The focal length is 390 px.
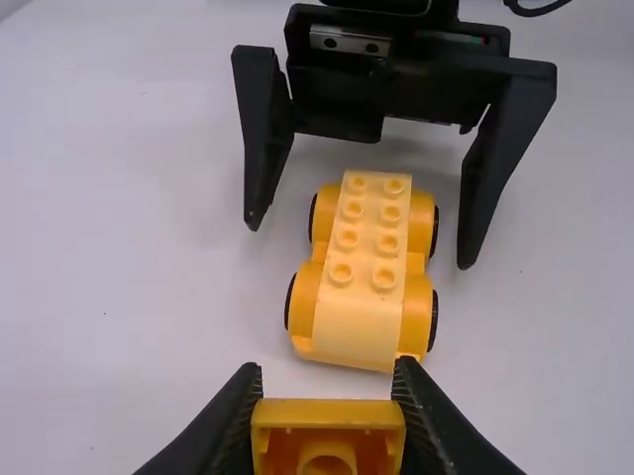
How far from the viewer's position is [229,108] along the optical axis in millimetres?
285

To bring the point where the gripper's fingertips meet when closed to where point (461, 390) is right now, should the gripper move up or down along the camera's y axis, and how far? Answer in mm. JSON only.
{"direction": "down", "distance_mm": 27}

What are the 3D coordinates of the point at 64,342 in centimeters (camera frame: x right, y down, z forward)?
(-12.2, 4.8, 17.9)

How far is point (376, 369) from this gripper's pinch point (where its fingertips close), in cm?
6.2

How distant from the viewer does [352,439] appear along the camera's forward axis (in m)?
0.081

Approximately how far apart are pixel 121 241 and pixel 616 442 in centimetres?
24.6

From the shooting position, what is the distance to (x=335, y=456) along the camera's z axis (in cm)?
8.2

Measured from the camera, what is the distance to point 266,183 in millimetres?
184

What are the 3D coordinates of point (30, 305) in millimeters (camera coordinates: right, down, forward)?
(-148, 32, 192)

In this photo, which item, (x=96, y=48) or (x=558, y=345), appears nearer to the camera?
(x=558, y=345)

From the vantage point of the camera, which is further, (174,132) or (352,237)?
(174,132)

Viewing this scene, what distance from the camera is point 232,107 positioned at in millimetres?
285

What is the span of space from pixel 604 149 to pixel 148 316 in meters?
0.284

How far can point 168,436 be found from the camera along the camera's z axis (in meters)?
0.153

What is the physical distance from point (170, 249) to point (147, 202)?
4.3 centimetres

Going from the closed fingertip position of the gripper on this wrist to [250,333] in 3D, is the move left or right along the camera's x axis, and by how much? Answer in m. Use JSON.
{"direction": "left", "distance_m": 0.035}

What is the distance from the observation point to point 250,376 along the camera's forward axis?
0.268ft

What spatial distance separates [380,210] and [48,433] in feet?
0.539

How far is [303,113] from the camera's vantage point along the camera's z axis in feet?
0.698

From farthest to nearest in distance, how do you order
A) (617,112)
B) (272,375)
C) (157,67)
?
(157,67), (617,112), (272,375)

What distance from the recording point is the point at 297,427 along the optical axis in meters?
0.077

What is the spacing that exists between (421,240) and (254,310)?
0.085 meters

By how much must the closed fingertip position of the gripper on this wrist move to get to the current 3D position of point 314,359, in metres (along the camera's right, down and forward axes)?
(-0.005, 0.014, 0.063)

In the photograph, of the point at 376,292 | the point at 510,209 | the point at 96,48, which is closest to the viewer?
the point at 376,292

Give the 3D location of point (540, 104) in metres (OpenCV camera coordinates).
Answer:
(0.087, -0.055, 0.155)

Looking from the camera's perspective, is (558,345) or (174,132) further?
(174,132)

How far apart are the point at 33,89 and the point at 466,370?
0.378 m
